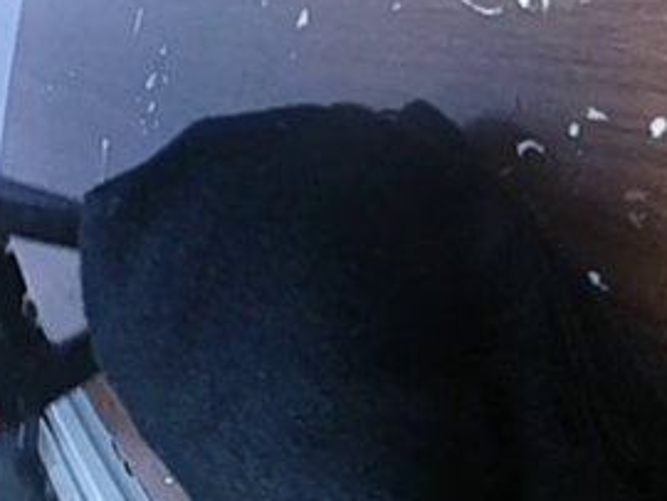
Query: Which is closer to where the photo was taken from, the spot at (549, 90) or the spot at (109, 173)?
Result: The spot at (549, 90).
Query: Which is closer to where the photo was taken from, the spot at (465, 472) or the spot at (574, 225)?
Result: The spot at (465, 472).
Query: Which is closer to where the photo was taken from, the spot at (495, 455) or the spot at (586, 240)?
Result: The spot at (495, 455).
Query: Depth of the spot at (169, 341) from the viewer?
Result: Roughly 98 mm.
